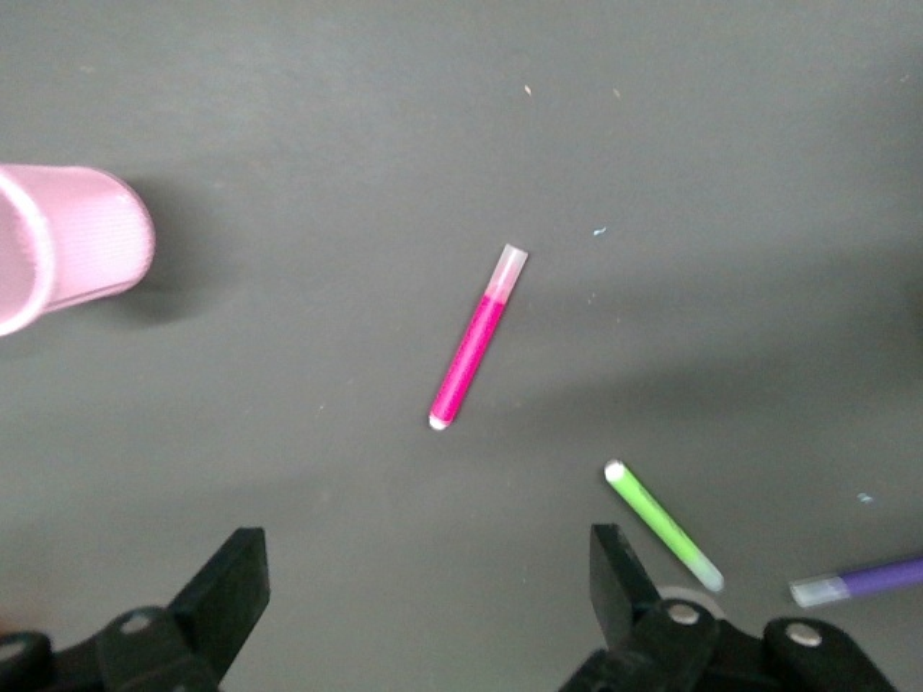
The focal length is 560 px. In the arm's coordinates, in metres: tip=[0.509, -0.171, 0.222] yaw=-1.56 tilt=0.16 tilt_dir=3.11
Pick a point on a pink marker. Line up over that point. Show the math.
Pink marker: pixel (476, 355)
Going straight down, the gripper lands at: (452, 364)
Error right in the image ≈ 0.016 m
Error up in the image ≈ 0.007 m
Image right, in the arm's axes = (cos(yaw), sin(yaw)) = (cos(-1.56), sin(-1.56)) = (0.011, -1.000)
Image up, in the arm's axes = (-sin(yaw), cos(yaw)) = (1.000, 0.011)
Move = error right · image right + error up · image up = 0.016 · (0.011, -1.000) + 0.007 · (1.000, 0.011) = (0.007, -0.016) m
New position = tip + move = (0.509, -0.171) + (0.007, -0.016) = (0.516, -0.187) m
Distance to move = √(0.007² + (-0.016)²) = 0.017 m
Lined up before moving (within 0.02 m)? 0.017 < 0.02, so yes
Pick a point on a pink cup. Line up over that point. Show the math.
Pink cup: pixel (65, 245)
Going straight down, the gripper lands at: (452, 364)
Error right in the image ≈ -0.189 m
Error up in the image ≈ 0.089 m
Image right, in the arm's axes = (cos(yaw), sin(yaw)) = (cos(-1.56), sin(-1.56)) = (0.011, -1.000)
Image up, in the arm's axes = (-sin(yaw), cos(yaw)) = (1.000, 0.011)
Move = error right · image right + error up · image up = -0.189 · (0.011, -1.000) + 0.089 · (1.000, 0.011) = (0.087, 0.190) m
New position = tip + move = (0.509, -0.171) + (0.087, 0.190) = (0.596, 0.019) m
Distance to move = √(0.087² + 0.190²) = 0.209 m
Lined up before moving (within 0.02 m)? 0.209 ≥ 0.02, so no
